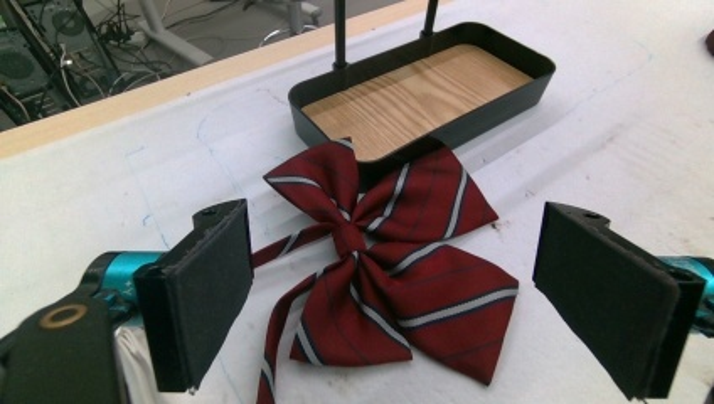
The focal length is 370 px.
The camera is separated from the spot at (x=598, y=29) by 0.39 meters.
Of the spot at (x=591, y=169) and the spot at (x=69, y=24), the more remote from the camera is the spot at (x=69, y=24).
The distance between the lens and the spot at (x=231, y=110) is 0.30 meters.
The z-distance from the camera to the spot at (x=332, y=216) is 0.20 meters.
